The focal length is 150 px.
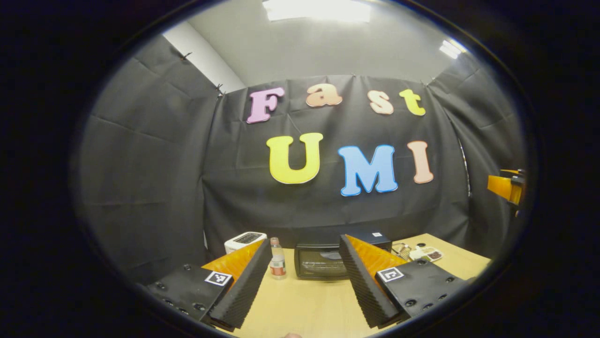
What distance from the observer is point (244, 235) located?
0.65 metres

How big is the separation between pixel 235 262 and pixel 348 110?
42.65 inches

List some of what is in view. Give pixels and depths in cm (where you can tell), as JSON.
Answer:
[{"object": "electric oven", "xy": [328, 260], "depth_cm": 45.7}, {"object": "table", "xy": [300, 305]}]

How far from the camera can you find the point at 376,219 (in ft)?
2.48

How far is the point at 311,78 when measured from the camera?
1081 millimetres

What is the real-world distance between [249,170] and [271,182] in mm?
178

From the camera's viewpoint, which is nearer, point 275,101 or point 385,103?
point 385,103

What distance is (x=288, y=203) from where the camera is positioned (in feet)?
2.79

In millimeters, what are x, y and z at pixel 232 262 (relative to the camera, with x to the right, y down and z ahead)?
(-57, 86, 95)

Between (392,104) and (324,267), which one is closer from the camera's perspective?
(324,267)

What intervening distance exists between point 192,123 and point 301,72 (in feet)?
6.93

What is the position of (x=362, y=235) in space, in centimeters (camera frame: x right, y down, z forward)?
(24.4, 28.6, 50.9)

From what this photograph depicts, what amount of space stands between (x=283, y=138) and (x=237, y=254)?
2.966 ft

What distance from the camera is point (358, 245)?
0.409ft

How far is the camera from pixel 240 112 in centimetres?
110.4

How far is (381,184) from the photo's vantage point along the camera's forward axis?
0.79 meters

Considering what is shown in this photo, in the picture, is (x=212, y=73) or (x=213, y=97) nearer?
(x=213, y=97)

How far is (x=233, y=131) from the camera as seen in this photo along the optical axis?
105.1cm
